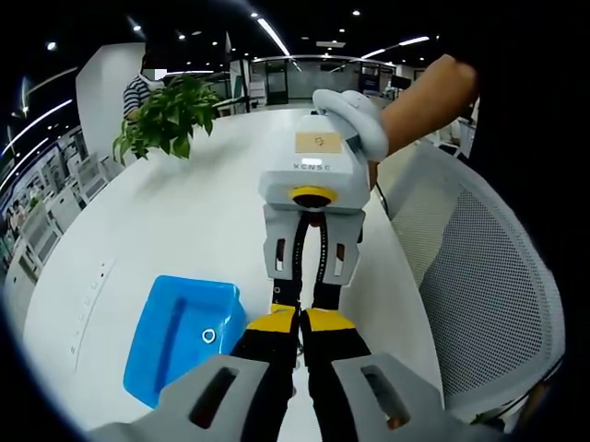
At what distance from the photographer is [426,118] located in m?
0.178

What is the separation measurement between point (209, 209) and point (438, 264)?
454 millimetres

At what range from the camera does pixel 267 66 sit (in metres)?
4.426

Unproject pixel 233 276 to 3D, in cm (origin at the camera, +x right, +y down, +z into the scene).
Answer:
(-9.6, 8.0, 26.7)

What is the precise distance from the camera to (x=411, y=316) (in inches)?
7.98

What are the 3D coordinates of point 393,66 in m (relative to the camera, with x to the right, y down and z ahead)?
(2.813, -4.644, 3.900)

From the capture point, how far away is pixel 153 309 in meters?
0.174

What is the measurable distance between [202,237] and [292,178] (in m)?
0.297

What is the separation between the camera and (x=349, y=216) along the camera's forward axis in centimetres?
15.5

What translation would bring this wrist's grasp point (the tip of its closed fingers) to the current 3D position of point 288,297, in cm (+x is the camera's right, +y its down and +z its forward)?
(-1.3, 0.5, 4.0)

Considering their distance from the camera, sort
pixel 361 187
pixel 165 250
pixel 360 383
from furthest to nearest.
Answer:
pixel 165 250 > pixel 361 187 > pixel 360 383

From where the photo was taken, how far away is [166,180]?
1.777 feet

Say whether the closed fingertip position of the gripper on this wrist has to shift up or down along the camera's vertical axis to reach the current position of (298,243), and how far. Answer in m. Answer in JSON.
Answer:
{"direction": "up", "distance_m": 0.040}

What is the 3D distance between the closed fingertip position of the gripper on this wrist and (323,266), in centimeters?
5.0

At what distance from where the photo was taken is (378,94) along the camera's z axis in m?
4.367

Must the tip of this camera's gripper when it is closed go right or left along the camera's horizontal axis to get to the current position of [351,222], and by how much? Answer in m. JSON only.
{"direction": "right", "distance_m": 0.039}

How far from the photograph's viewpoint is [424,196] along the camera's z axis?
0.306 m

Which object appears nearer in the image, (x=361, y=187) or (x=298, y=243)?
(x=361, y=187)

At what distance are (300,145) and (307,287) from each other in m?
0.200

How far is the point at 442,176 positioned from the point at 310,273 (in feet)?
0.926

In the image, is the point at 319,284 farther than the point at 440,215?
No

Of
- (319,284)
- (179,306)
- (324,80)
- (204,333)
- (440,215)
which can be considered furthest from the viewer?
(324,80)

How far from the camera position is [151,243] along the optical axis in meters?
0.318

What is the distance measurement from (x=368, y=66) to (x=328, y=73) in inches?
48.39

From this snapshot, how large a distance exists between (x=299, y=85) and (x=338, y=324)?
634.7 cm

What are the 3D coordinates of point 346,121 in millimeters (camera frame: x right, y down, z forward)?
(29, -61, 105)

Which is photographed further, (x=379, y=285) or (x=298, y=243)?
(x=379, y=285)
